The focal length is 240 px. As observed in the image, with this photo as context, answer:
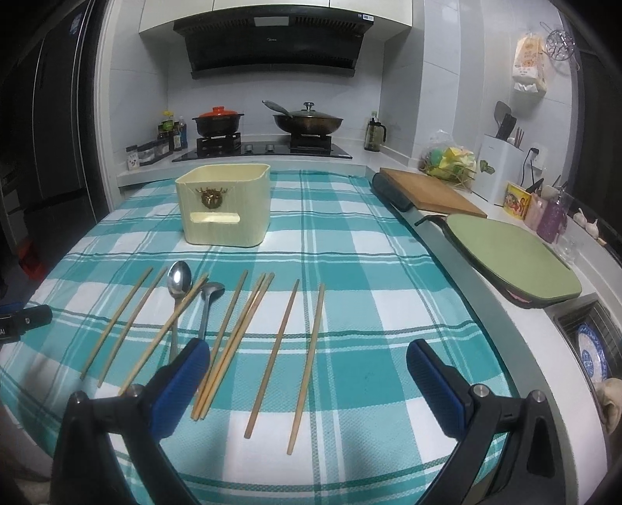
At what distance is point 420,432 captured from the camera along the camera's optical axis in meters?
0.172

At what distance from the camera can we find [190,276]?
0.324 metres

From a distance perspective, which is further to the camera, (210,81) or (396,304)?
(210,81)

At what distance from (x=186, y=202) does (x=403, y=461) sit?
0.471 m

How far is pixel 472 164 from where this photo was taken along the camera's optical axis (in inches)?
25.40

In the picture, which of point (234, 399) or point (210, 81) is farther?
point (210, 81)

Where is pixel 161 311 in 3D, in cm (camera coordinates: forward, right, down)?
(28.0, -19.9, 5.9)

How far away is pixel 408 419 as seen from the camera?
18.6 cm

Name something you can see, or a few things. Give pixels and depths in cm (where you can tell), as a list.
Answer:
- red-lidded clay pot (218, 121): 85.2 cm
- table (350, 253): 41.9 cm
- blue plate (593, 351)
- gas stove (264, 149): 92.5 cm
- black range hood (271, 44)
- wooden cutting board (432, 192): 53.6 cm

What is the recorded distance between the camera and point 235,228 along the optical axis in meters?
0.396

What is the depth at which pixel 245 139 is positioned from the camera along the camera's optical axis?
46.65 inches

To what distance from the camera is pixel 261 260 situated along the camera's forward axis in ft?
1.271

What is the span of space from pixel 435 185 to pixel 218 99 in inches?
47.74

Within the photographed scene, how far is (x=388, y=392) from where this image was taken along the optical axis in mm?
214

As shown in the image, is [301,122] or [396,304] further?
[301,122]

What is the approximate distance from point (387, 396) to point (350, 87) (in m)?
1.436

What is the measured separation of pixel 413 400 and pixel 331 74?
145.5 cm

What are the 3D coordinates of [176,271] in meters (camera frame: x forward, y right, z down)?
(0.317, -0.194, 0.004)
